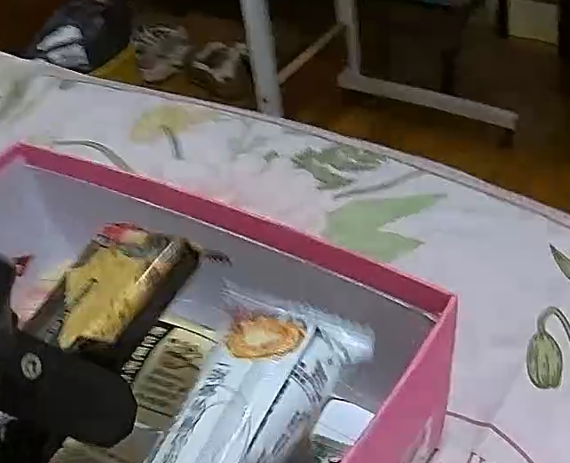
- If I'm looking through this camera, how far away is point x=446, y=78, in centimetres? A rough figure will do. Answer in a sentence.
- In this image, the depth of point x=446, y=78 is roughly 134 cm.
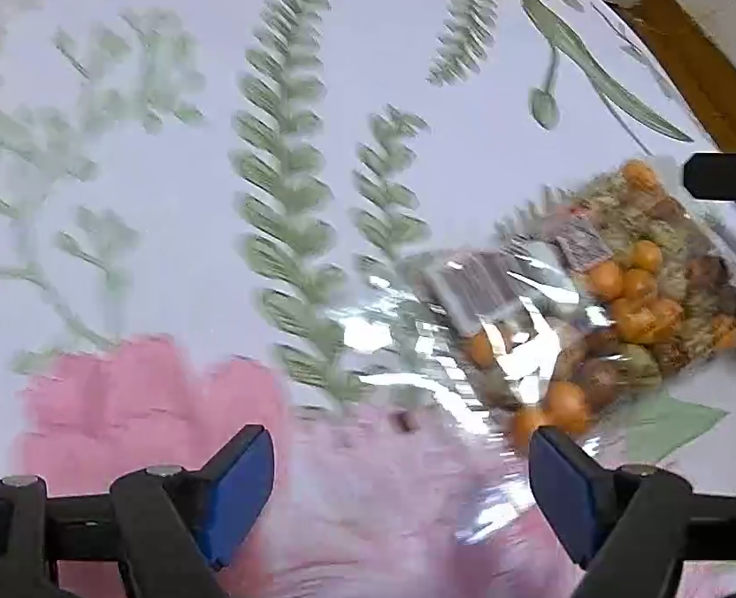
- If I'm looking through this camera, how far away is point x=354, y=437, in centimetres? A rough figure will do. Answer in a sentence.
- In this image, the depth of point x=354, y=437 is roughly 20 cm.
